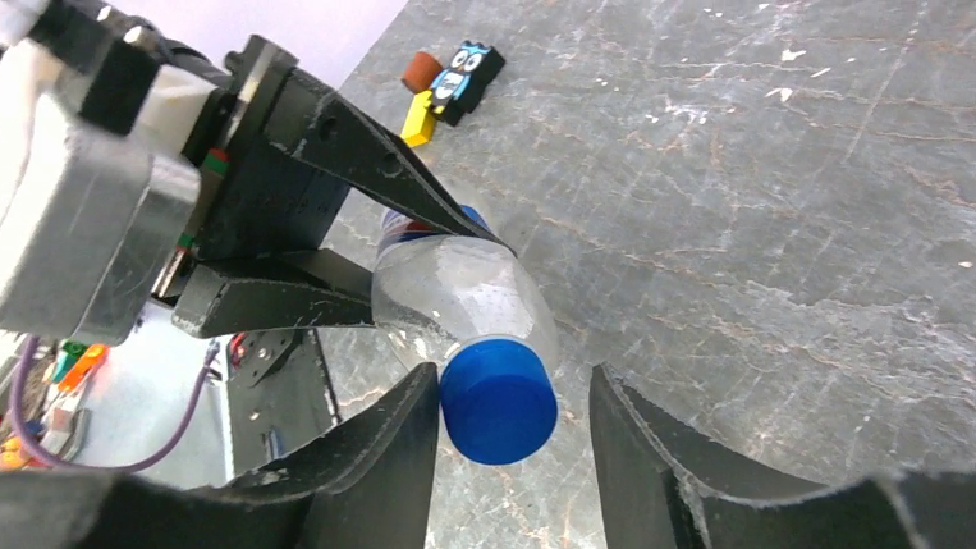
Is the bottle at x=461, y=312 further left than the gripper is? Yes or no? Yes.
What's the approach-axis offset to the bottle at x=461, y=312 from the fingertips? ~2.3 centimeters.
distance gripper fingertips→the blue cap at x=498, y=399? ~1.6 centimeters.
